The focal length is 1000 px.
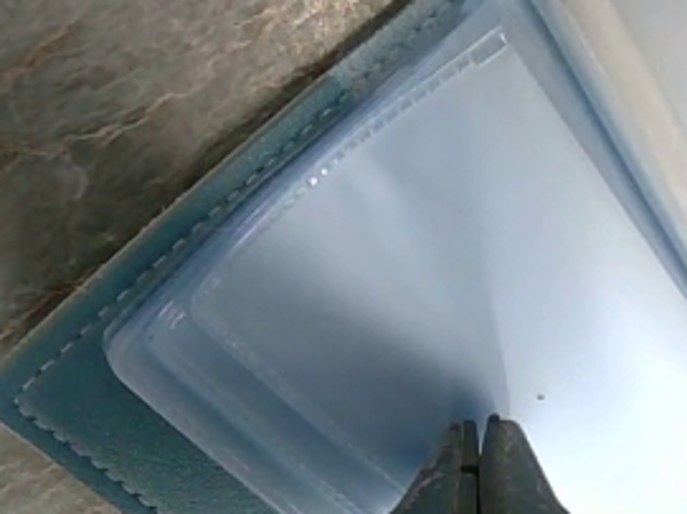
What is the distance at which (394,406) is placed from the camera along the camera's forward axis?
0.473 ft

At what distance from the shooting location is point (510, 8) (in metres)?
0.129

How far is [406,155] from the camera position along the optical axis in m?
0.131

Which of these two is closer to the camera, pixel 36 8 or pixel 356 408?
pixel 36 8

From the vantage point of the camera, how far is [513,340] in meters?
0.145

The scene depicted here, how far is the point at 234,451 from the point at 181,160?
4.1 cm

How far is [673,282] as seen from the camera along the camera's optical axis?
148 millimetres

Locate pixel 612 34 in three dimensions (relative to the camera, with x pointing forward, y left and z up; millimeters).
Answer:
(135, -37, 31)

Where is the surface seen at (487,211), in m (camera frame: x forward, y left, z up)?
(0.137, -0.020, 0.006)

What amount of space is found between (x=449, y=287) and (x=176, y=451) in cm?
4.4

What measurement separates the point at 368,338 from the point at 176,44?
0.046 meters

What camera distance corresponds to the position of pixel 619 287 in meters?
0.146

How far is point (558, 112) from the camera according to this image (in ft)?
0.444

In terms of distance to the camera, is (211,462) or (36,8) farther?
(211,462)

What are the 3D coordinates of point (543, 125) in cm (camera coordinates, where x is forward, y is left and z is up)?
(13.5, -2.8, 1.8)

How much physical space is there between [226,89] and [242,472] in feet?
0.175

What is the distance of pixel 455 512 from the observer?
10.4cm

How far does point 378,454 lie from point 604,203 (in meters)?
0.050

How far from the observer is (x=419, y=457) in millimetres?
148
